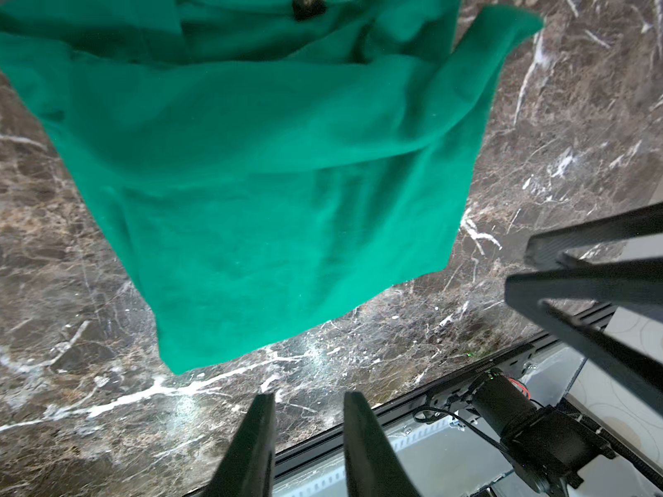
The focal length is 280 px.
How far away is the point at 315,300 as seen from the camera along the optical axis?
0.191m

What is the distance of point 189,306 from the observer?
161 mm

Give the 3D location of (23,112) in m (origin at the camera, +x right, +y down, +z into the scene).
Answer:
(-0.148, -0.061, 0.121)

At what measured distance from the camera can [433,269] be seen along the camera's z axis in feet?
0.818

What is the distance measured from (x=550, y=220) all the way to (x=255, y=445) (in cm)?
39.1

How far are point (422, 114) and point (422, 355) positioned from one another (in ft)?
0.980

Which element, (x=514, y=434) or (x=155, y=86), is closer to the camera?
(x=155, y=86)

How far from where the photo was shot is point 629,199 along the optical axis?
0.392 m

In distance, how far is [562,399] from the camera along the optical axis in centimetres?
66.2

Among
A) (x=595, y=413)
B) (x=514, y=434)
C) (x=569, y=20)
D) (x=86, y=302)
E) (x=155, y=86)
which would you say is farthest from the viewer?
(x=595, y=413)

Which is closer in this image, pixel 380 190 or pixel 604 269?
pixel 604 269

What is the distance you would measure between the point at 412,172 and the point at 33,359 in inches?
10.90

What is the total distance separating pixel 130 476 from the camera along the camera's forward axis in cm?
25.0

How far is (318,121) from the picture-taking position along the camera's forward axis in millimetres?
121

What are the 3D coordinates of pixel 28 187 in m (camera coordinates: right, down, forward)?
(-0.160, -0.030, 0.133)

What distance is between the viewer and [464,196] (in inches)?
8.58

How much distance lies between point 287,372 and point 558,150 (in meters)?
0.336

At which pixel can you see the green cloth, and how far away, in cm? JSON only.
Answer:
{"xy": [279, 193], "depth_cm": 16.4}
